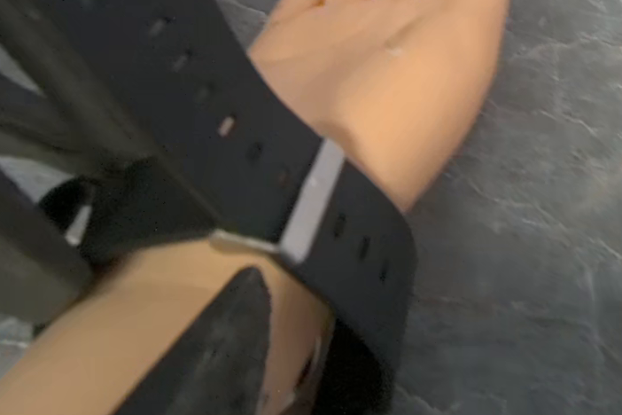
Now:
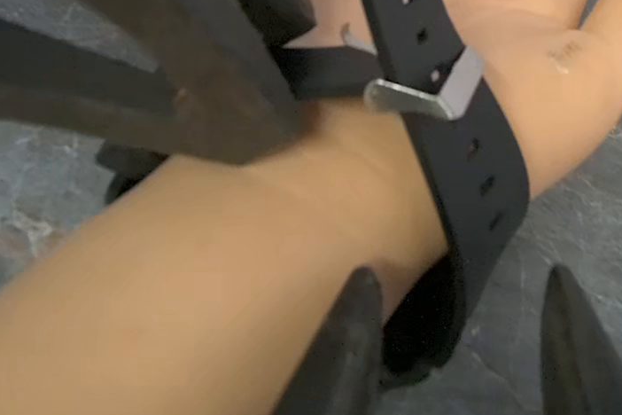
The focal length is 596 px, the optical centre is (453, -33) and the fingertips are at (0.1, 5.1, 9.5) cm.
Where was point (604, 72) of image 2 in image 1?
[446, 40]
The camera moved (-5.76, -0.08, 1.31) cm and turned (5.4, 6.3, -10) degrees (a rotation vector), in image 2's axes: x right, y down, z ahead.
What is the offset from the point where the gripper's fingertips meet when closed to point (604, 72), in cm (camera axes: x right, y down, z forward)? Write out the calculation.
Match in image 1: (446, 40)
Lens distortion: small
With the camera's turn undone = (446, 40) rotated by (-5.4, -6.3, 10) degrees = (362, 90)
Parallax in x = 362 - 604 = -242 px
Pixels from centre = 362 - 453 = -91 px
Depth = (focal length × move right - pixels from centre × move ahead) / parallax = (596 × (-5.76) - (-91) × 1.31) / (-242) = (-3432.96 - (-119.21)) / (-242) = -3313.75 / (-242) = 13.7 cm
Right of the camera = (x - centre x) × depth / focal length = (604 - 453) × 13.7 / 596 = 3.5 cm
Down from the camera = (y - centre y) × depth / focal length = (72 - (-33)) × 13.7 / 596 = 2.4 cm
From the fingertips = (right, down, depth) - fingertips = (3.5, 2.4, 13.7) - (0.1, 5.1, 9.5) = (3.4, -2.7, 4.2) cm
Between the fingers? no
